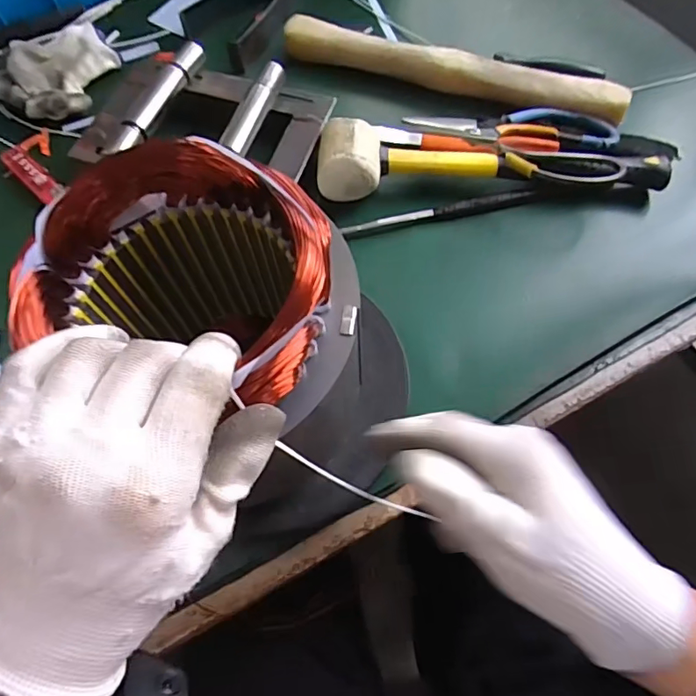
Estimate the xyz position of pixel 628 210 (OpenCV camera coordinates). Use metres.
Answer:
(0.239, -0.117, 0.441)

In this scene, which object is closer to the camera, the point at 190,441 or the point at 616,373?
the point at 190,441

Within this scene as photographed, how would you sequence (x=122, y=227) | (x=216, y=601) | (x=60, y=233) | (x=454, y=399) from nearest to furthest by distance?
(x=60, y=233)
(x=122, y=227)
(x=216, y=601)
(x=454, y=399)

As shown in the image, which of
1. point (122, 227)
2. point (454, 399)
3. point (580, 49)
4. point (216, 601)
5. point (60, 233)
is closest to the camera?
point (60, 233)

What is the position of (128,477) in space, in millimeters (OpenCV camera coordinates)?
(-66, 39, 156)

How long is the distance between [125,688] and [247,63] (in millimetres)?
530

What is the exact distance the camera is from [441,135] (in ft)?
1.490

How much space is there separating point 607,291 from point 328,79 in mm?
348

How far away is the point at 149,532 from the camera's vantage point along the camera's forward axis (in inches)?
6.20

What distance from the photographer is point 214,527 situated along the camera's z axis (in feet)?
0.613

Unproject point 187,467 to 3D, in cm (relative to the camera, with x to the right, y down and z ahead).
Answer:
(-5.1, 3.8, 16.5)

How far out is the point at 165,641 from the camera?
1.044 ft

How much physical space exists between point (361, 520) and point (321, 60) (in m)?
0.440

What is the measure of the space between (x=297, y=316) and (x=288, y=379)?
2.7 centimetres

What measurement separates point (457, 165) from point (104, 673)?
0.398 m

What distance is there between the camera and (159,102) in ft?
1.468

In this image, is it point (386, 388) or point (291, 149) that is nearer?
point (386, 388)

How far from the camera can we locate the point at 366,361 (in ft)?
1.199

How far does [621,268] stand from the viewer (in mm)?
412

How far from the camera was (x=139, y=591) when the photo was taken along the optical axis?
16.7 centimetres

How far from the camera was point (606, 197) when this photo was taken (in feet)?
1.477

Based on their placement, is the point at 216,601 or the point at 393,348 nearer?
the point at 216,601

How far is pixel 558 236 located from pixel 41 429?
0.403 metres
